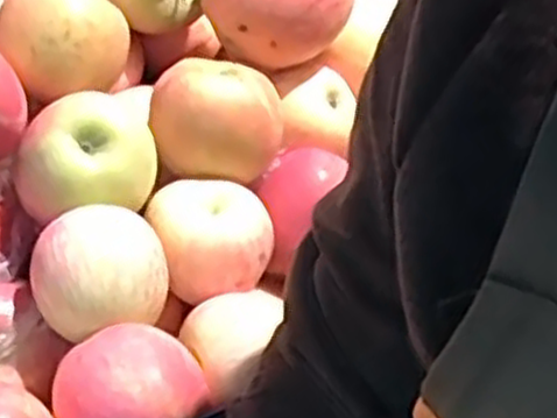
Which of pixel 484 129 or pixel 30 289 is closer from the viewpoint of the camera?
pixel 484 129

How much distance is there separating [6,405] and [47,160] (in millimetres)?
138

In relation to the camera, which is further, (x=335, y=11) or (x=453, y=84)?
(x=335, y=11)

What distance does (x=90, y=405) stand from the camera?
41.6 centimetres

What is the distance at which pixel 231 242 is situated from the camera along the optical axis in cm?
49.7

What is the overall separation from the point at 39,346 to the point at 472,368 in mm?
279

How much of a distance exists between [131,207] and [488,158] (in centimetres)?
28.7

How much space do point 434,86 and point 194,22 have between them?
40.5 centimetres

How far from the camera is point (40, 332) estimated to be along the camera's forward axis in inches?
18.65

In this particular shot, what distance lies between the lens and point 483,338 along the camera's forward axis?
0.26 metres

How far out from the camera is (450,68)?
0.800 feet

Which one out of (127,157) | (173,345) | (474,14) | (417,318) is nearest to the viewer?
(474,14)

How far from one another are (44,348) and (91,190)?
8.7cm

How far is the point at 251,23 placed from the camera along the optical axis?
545 mm

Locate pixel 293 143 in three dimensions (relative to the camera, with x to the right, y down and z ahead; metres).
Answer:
(0.009, -0.040, 0.570)

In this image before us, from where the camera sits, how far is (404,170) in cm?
26.1

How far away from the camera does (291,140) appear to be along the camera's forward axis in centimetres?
57.1

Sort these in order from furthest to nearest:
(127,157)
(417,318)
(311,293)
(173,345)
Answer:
(127,157) → (173,345) → (311,293) → (417,318)

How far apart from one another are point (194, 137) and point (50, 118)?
80 mm

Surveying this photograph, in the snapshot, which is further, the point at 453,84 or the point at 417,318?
the point at 417,318

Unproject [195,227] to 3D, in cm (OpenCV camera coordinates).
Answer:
(-4.6, 1.0, 50.2)

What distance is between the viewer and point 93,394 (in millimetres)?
417

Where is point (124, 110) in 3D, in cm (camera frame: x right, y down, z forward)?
(-8.6, -5.5, 51.0)
